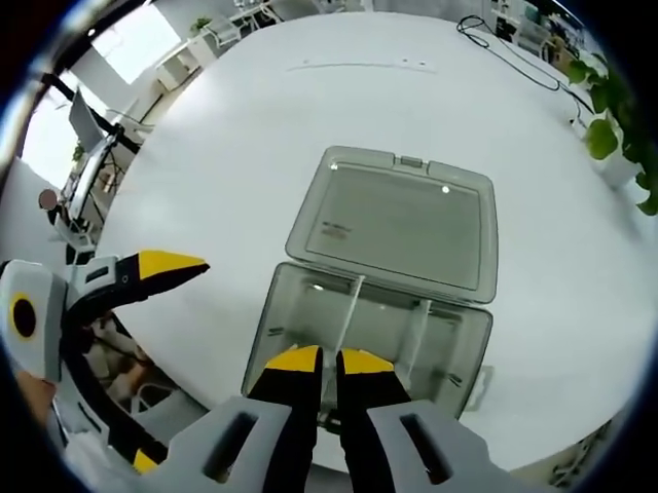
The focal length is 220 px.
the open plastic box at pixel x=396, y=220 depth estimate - 167 millimeters
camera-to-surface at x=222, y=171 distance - 261 millimeters
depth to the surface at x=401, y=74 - 255 millimeters
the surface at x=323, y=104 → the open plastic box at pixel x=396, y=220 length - 216 millimeters
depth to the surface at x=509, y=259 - 158 millimeters
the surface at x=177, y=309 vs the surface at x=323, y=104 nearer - the surface at x=177, y=309
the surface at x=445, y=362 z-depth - 148 millimeters
